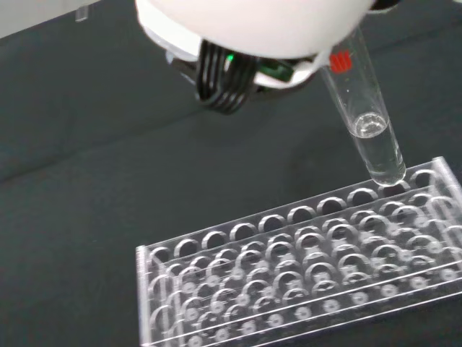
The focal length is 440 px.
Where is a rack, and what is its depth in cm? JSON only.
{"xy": [303, 278], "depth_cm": 37.6}
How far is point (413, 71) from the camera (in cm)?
47.9
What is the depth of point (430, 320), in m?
0.34
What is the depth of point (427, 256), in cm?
36.0
